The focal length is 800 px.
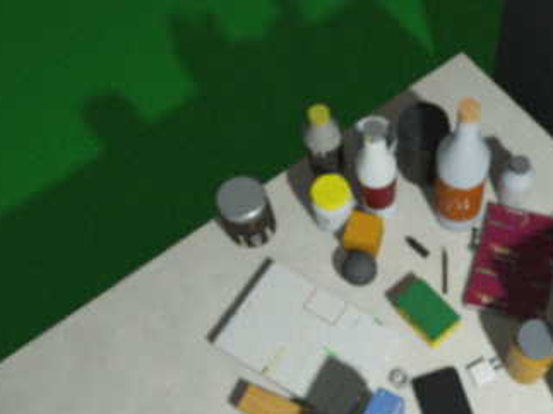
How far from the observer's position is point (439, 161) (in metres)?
1.14

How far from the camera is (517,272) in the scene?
121.5cm

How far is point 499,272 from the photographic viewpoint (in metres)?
1.22

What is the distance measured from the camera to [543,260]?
1.22 m

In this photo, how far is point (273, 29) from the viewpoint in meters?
2.41

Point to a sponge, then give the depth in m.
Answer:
[427, 313], 1.185 m

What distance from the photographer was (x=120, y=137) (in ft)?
7.56

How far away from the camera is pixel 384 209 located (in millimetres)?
1278

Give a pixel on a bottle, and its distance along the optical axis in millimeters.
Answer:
[377, 173], 1184 millimeters

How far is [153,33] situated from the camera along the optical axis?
96.89 inches

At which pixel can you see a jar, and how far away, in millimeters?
[531,351], 1039 millimeters

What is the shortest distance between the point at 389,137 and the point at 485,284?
0.956 ft

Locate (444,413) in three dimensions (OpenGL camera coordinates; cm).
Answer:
(24.2, -30.2, -114.3)

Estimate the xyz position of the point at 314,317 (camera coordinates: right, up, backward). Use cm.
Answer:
(5.7, -16.7, -122.3)

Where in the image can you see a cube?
(363, 233)
